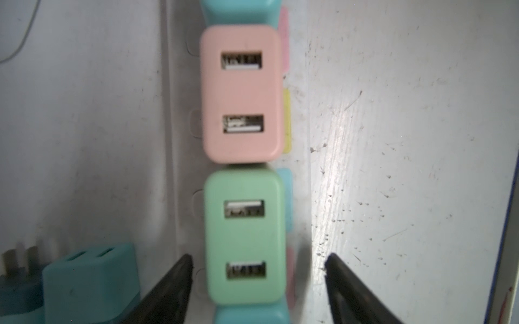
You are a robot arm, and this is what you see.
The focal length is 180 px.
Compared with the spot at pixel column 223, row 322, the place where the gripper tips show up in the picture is higher.
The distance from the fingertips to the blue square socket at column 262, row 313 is 3.6 cm.
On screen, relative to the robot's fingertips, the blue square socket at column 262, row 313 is lower.
